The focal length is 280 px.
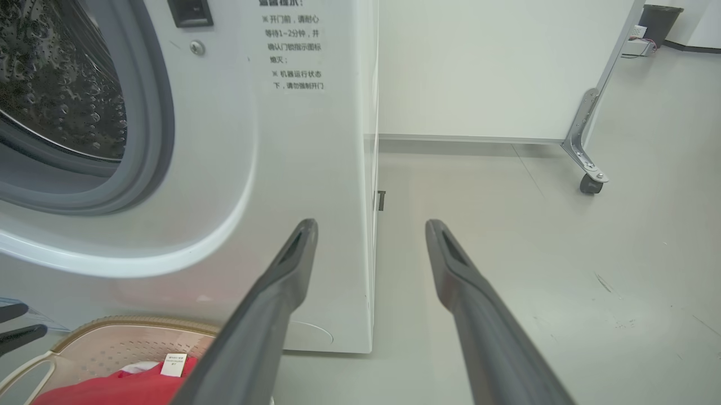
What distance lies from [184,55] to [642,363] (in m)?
0.666

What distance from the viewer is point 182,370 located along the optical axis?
0.338 m

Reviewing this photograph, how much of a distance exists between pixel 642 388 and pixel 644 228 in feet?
1.297

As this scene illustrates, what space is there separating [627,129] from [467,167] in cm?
71.5

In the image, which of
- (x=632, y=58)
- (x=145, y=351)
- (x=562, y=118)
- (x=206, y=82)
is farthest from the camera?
(x=632, y=58)

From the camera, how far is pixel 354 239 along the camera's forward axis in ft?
0.739

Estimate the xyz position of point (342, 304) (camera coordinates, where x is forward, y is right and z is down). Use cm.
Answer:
(29.7, -1.9, 11.0)

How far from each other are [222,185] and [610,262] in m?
0.700

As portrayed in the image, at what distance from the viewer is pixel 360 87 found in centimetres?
14.9

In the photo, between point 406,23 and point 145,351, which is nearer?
point 145,351

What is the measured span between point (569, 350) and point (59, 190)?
67.4 cm

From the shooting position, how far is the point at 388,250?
57.0 centimetres

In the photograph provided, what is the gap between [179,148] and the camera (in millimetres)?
195

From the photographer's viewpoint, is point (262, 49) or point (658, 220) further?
point (658, 220)

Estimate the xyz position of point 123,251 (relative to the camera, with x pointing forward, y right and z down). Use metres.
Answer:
(0.281, -0.248, 0.051)

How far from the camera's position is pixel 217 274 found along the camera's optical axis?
268mm

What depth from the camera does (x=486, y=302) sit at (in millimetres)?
67

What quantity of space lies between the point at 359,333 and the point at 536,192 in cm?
61.4

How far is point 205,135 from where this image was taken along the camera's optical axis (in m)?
0.187

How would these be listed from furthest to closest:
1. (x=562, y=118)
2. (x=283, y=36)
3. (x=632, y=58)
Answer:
1. (x=632, y=58)
2. (x=562, y=118)
3. (x=283, y=36)

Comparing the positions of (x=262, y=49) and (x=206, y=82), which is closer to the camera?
(x=262, y=49)

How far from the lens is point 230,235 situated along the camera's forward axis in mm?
229

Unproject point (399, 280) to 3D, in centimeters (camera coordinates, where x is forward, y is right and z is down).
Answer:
(51.4, 7.4, 14.6)
